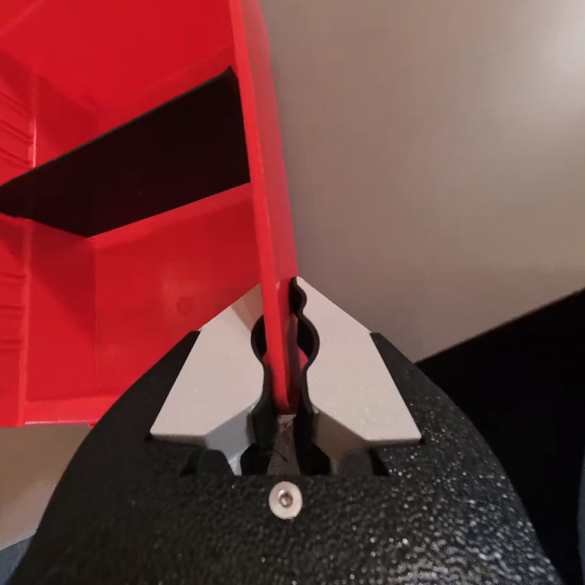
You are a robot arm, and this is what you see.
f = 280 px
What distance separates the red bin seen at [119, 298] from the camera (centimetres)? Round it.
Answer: Its depth is about 23 centimetres.
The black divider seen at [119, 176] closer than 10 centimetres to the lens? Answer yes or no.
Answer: no
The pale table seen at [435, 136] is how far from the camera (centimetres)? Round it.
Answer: The camera is 19 centimetres from the pale table seen at [435, 136].
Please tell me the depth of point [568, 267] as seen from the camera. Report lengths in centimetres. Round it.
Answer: 15 centimetres or so.
